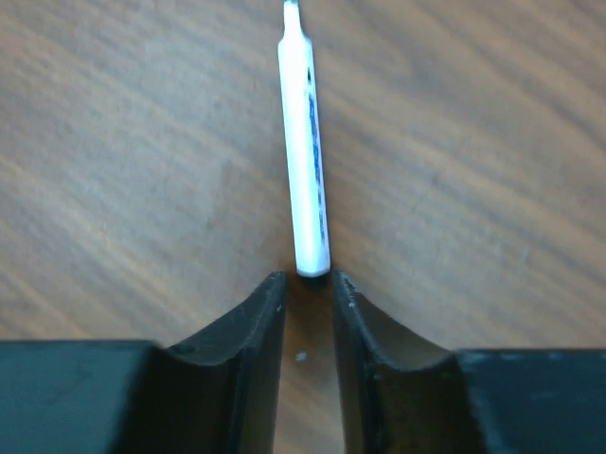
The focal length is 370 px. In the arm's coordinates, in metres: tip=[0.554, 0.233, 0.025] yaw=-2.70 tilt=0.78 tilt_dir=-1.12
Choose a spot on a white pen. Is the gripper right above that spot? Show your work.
White pen: pixel (295, 52)
Going straight down, the gripper lands at: (307, 277)
Offset right in the image ≈ -0.004 m
Offset up in the image ≈ 0.085 m
Image right, in the arm's axes = (cos(yaw), sin(yaw)) = (cos(-2.70), sin(-2.70)) = (-0.904, -0.427)
Image up, in the arm's axes = (-sin(yaw), cos(yaw)) = (0.427, -0.904)
Move = offset right × image right + offset up × image up = -0.004 × (-0.904, -0.427) + 0.085 × (0.427, -0.904) = (0.040, -0.075) m
Target = tip + move = (0.554, 0.233) + (0.040, -0.075) = (0.594, 0.158) m
Distance to move = √(0.040² + (-0.075)²) = 0.085 m
Lined up (within 0.02 m)? 0.085 ≥ 0.02, so no
